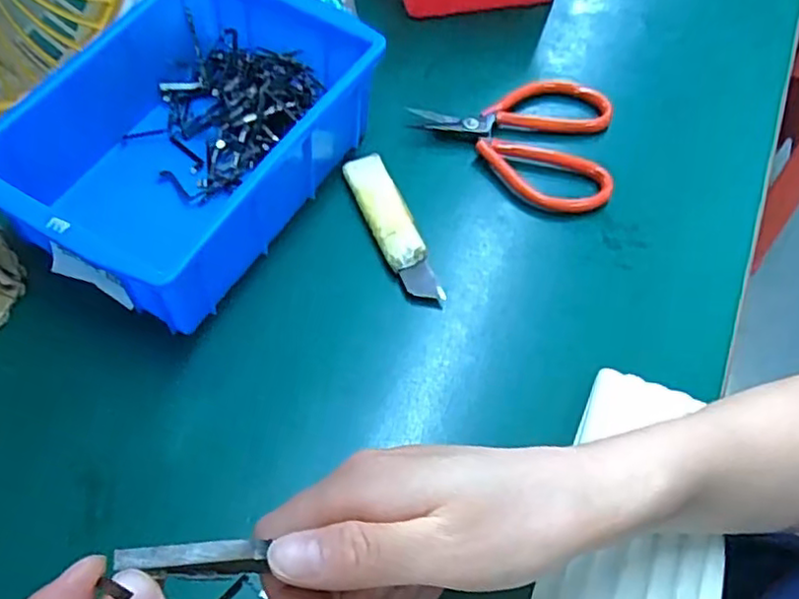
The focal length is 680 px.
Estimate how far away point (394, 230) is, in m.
0.381
